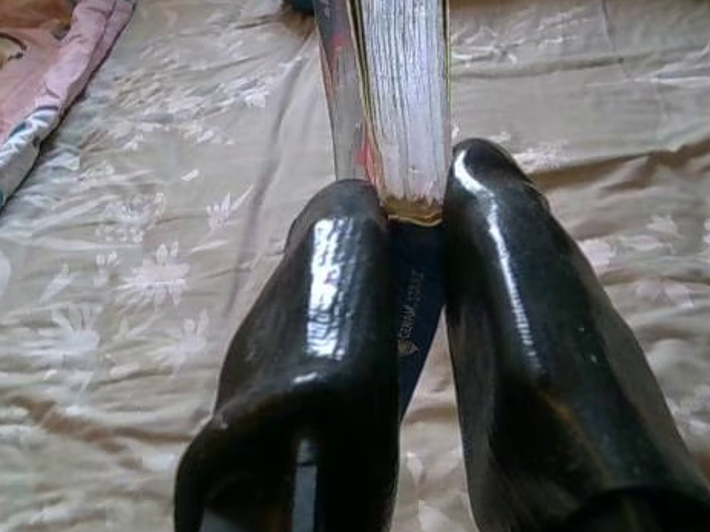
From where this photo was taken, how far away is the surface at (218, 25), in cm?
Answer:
Estimated at 102.8 cm.
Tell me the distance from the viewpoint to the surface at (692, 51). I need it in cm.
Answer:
I'd estimate 67.3 cm.
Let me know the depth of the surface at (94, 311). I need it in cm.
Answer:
Depth: 63.5 cm.
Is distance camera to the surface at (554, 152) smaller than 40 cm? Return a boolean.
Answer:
False
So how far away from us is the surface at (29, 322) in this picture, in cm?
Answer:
Maybe 64.4 cm.
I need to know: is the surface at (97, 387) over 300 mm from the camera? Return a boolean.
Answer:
True
